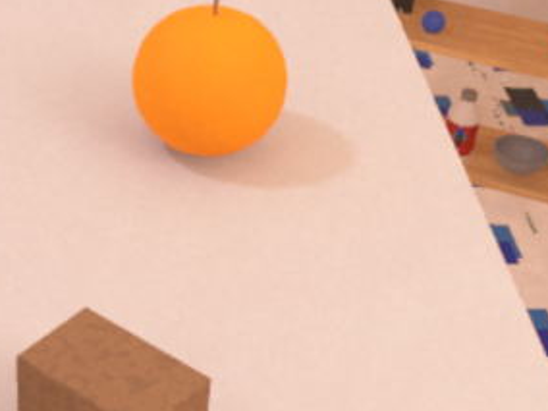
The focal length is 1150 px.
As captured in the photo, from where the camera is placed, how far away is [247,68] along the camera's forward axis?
0.59 metres

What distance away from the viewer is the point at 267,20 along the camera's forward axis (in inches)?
30.66

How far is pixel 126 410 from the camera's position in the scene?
1.340ft

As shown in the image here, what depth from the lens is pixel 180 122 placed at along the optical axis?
0.59 m

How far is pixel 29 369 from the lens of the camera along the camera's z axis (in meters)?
0.42

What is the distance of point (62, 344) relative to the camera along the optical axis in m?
0.43
